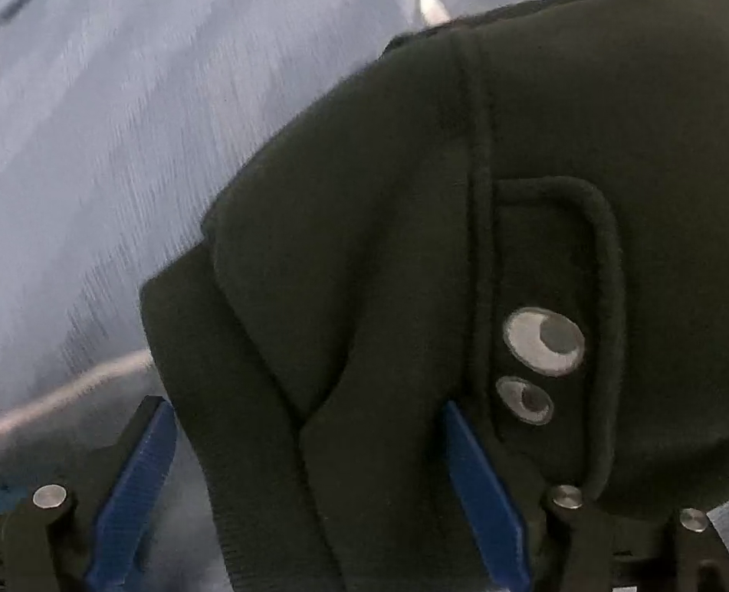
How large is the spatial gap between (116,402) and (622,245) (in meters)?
0.18

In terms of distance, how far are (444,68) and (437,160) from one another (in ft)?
0.08

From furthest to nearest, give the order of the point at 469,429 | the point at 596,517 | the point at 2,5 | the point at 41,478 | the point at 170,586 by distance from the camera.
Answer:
the point at 2,5 → the point at 41,478 → the point at 170,586 → the point at 469,429 → the point at 596,517

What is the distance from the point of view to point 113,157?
7.18 inches

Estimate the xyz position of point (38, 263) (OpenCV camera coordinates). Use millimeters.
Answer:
(-154, -15, 186)

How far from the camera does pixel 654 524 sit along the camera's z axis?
6.9 cm

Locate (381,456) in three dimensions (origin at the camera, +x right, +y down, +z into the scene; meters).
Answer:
(0.004, 0.037, 0.104)

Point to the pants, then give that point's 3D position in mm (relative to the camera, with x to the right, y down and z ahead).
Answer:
(579, 223), at (50, -16, 102)

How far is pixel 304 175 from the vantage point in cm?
11.0

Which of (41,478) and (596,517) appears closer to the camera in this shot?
(596,517)

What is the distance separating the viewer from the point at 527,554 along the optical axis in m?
0.07

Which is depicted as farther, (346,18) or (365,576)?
(346,18)

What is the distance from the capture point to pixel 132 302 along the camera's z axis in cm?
16.5

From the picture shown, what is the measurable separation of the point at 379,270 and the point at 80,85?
225mm

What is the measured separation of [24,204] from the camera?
20.2cm

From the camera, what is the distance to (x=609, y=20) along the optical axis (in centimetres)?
10.5

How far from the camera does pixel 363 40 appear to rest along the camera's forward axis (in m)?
0.16

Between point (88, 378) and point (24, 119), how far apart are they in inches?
7.50
